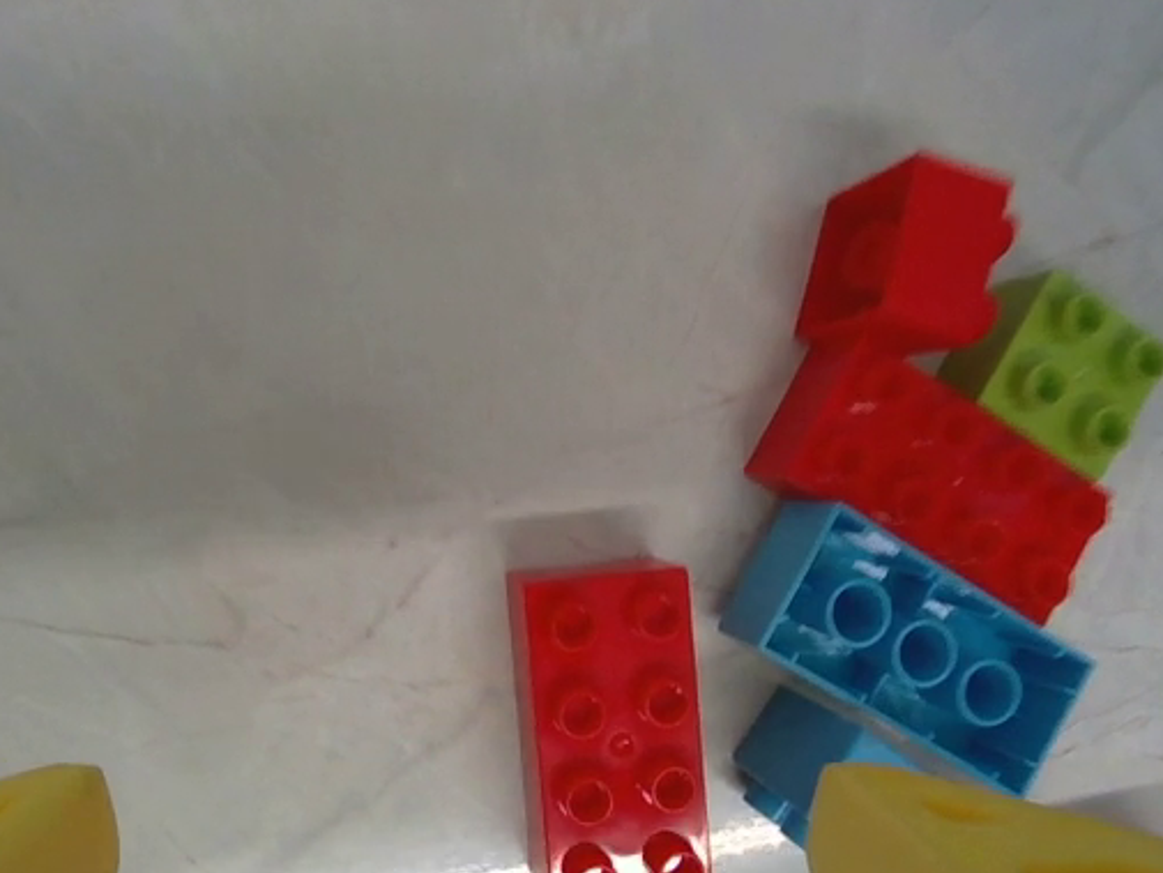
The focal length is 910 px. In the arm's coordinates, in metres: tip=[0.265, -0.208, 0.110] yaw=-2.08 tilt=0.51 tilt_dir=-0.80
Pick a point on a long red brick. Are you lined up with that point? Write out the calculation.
Long red brick: pixel (611, 733)
Spot straight below the gripper: (388, 663)
Error right in the picture ≈ 0.039 m
Error up in the picture ≈ -0.011 m
Picture right, in the arm's axes = (cos(yaw), sin(yaw)) = (cos(-2.08), sin(-2.08)) = (-0.487, -0.873)
Picture up, in the arm's axes = (-sin(yaw), cos(yaw)) = (0.873, -0.487)
Move = error right × picture right + error up × picture up = 0.039 × (-0.487, -0.873) + (-0.011) × (0.873, -0.487) = (-0.029, -0.029) m
Goal = tip + move = (0.265, -0.208) + (-0.029, -0.029) = (0.236, -0.237) m
Length of the move = √((-0.029)² + (-0.029)²) = 0.041 m
Lined up (within 0.02 m)? 0.041 ≥ 0.02, so no
